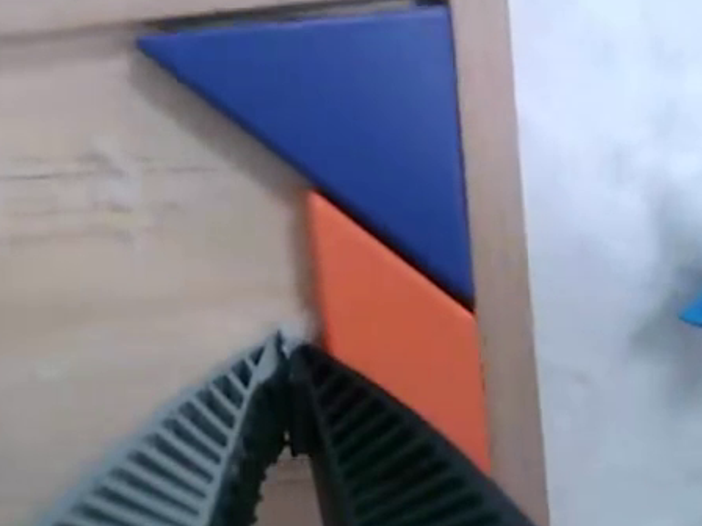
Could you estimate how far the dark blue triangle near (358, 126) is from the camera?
4.3 inches

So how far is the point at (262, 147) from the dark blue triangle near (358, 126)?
0.6 inches

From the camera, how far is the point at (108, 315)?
4.5 inches

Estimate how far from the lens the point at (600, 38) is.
4.7 inches

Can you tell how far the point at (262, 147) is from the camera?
4.5 inches

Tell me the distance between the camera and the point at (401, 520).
3.4 inches

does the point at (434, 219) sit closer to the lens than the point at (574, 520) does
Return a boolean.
true

